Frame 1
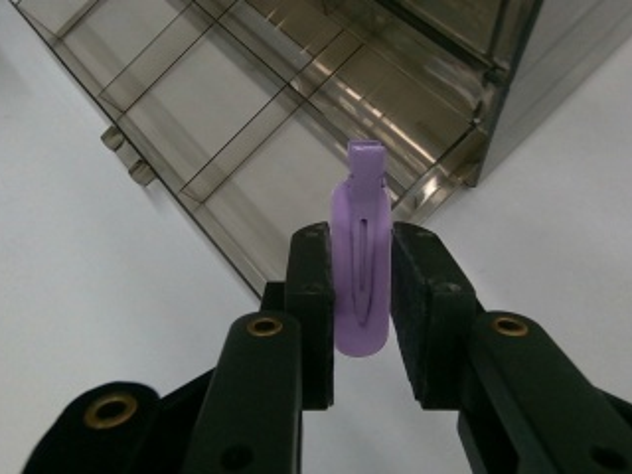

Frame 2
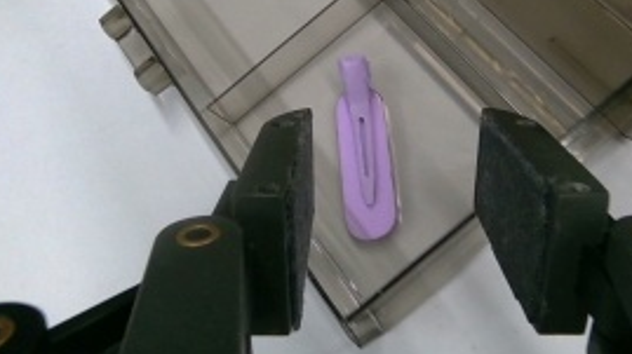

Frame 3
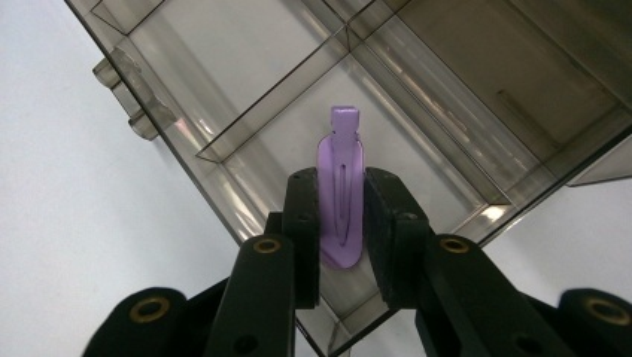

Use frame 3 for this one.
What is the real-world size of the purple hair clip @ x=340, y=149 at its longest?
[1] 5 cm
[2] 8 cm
1

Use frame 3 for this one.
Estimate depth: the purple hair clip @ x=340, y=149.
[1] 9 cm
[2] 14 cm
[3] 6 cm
1

